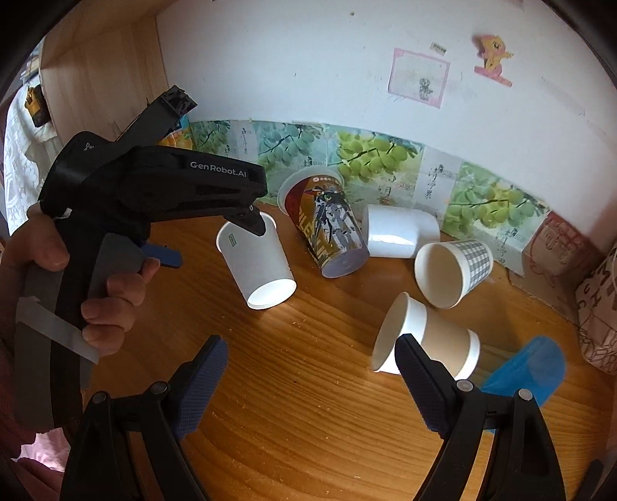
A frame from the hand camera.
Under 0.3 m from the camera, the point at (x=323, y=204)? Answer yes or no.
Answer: yes
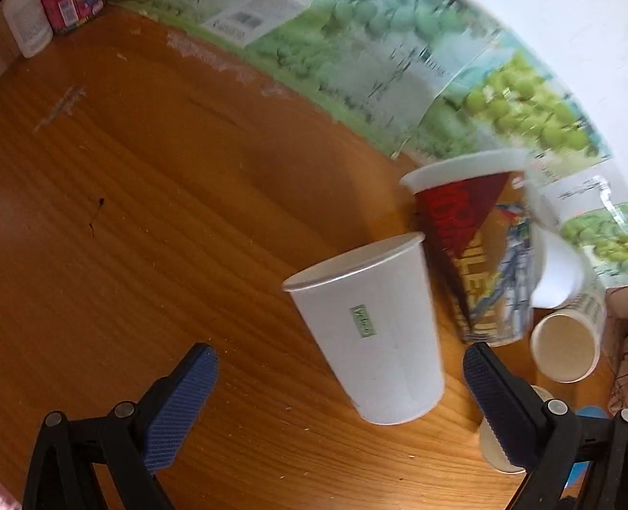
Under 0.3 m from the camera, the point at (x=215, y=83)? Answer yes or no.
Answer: yes
